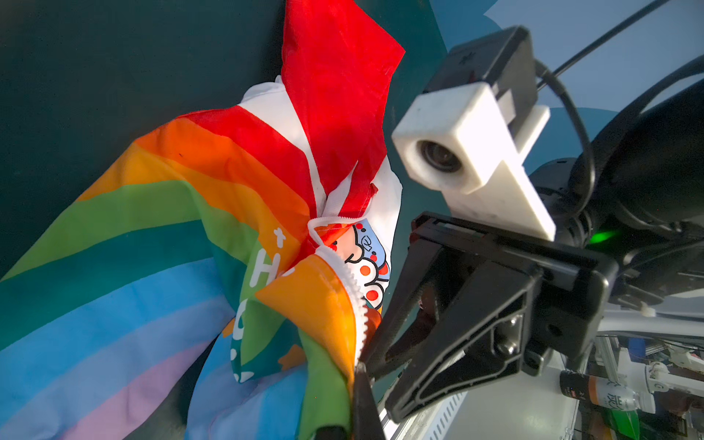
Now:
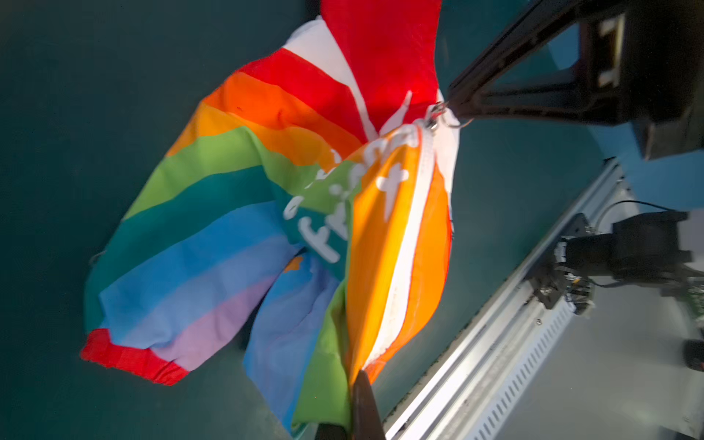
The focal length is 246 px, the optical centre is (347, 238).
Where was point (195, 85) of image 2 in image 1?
[129, 121]
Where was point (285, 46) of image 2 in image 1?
[241, 104]
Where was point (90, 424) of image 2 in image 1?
out of view
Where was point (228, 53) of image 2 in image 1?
[175, 91]
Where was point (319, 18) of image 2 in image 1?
[279, 80]
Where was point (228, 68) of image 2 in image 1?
[174, 106]
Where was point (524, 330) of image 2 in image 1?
hidden
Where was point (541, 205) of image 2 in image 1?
hidden
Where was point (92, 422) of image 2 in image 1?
out of view
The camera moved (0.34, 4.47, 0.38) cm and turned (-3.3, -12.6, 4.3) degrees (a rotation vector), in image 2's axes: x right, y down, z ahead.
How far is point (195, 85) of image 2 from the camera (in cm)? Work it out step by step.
In image 1: (129, 121)
Lens distortion: small, but non-square pixels can throw off triangulation
Depth by eye ≈ 24.7 cm
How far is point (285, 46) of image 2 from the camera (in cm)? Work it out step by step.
In image 1: (241, 104)
Lens distortion: small, but non-square pixels can throw off triangulation
Depth by eye ≈ 23.2 cm
